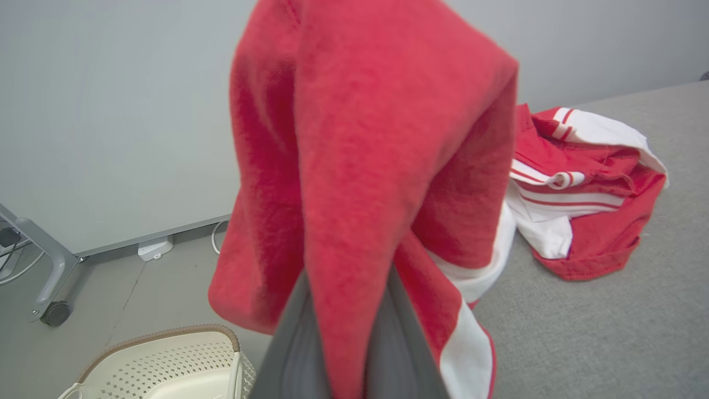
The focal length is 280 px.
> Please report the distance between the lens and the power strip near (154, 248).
0.817 metres
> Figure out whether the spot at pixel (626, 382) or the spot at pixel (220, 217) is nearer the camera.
the spot at pixel (626, 382)
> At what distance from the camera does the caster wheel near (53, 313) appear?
0.671 metres
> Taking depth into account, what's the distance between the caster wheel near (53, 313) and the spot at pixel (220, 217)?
0.493 metres
